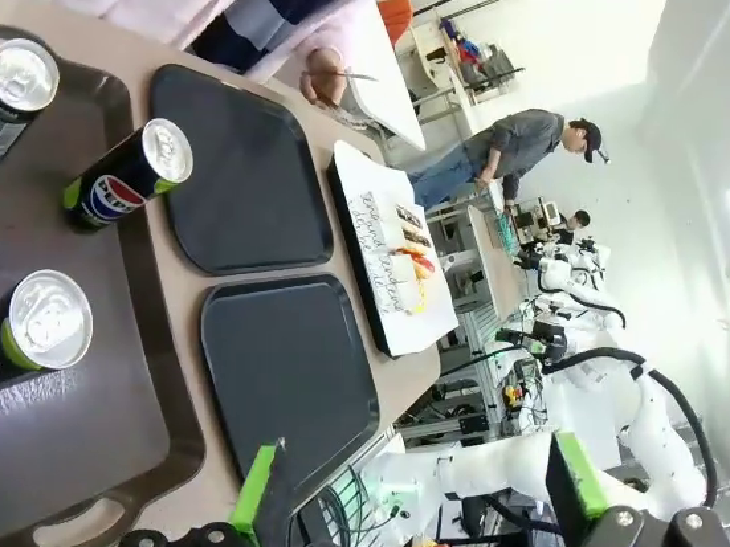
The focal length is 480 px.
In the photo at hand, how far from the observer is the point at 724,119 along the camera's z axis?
262.8cm

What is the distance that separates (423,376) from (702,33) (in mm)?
3399

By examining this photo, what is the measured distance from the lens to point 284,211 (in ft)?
2.220

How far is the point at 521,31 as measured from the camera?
11.860ft

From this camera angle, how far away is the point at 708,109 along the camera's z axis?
278.8 cm

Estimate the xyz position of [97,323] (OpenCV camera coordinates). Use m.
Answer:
(-0.225, 0.040, 0.360)

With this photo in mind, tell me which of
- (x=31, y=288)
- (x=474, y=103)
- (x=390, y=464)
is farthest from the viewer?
(x=474, y=103)

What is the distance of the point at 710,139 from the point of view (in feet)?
9.393

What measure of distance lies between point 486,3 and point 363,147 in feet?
11.389

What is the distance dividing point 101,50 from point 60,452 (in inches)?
15.69

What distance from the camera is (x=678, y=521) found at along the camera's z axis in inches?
2.77

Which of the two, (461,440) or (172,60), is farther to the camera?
(461,440)

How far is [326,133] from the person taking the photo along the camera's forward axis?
0.888 metres

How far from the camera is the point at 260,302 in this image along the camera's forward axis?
1.881ft

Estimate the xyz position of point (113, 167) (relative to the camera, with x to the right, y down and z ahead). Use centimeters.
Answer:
(-18.6, -7.9, 31.6)

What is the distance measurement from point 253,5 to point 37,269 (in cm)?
48.7

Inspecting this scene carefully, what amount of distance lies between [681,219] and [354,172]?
3.856 meters

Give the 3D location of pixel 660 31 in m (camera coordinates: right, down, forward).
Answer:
(2.411, -2.048, 3.087)

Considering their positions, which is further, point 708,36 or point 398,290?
point 708,36

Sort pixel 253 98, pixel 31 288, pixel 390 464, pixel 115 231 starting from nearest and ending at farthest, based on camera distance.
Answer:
pixel 31 288 → pixel 115 231 → pixel 253 98 → pixel 390 464

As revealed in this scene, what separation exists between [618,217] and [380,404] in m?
3.853

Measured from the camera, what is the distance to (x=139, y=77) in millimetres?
475

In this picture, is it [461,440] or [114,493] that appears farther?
[461,440]
